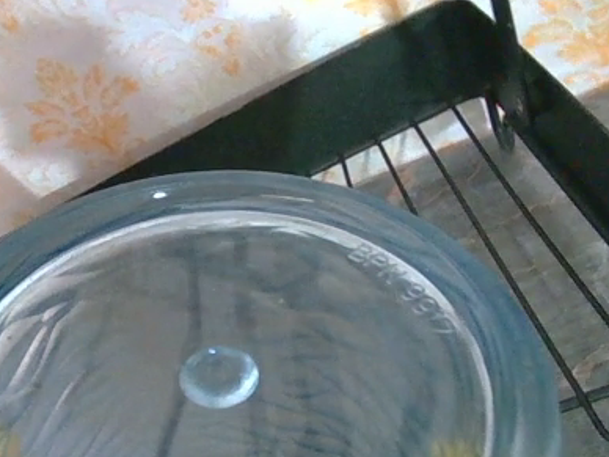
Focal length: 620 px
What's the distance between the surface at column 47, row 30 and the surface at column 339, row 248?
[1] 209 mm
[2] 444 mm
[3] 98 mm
1
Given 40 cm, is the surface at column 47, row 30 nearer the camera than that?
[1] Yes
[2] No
1
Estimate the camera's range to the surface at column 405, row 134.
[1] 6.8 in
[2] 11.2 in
2
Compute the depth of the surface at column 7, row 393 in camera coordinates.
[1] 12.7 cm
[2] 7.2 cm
2
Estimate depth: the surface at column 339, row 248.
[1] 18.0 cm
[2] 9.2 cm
2
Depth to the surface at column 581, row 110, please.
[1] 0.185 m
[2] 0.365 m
1
